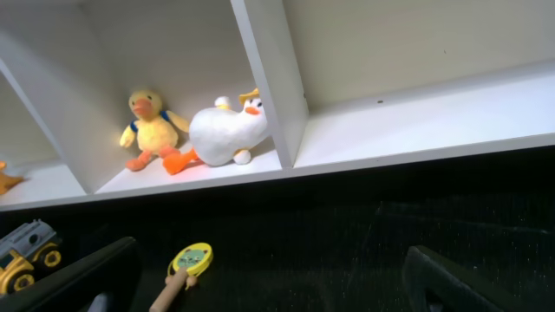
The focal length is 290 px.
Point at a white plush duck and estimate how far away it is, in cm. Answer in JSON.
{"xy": [227, 130], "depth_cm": 35.0}
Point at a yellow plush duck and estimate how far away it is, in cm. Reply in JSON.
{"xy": [149, 117], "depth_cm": 46.0}
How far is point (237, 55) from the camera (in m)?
0.443
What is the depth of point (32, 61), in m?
0.365
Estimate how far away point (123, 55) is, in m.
0.474
